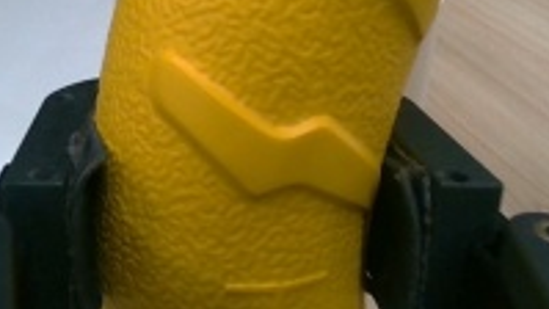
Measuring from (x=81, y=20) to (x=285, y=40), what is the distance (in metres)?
0.323

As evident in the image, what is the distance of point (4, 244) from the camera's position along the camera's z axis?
0.063 m

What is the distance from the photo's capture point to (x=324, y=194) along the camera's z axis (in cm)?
7.6

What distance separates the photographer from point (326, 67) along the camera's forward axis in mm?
68

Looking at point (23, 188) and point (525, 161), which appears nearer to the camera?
point (23, 188)

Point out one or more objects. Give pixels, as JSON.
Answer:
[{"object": "yellow ring", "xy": [280, 70]}]

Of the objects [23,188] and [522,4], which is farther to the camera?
[522,4]

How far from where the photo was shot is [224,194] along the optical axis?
72 mm

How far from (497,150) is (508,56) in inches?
3.16

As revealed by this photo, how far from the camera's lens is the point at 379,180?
0.275 ft

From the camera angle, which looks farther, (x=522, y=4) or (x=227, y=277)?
(x=522, y=4)

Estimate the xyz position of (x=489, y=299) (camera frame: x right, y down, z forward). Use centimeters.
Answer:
(2.5, 1.7, 7.8)

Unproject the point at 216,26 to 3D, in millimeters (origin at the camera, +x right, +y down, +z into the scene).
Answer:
(-7, -14, 66)

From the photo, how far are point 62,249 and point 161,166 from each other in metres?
0.015

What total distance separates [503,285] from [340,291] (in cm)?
1.9

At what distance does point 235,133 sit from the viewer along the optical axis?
0.069m

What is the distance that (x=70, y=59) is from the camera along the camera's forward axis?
0.368 m

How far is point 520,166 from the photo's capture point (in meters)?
0.379
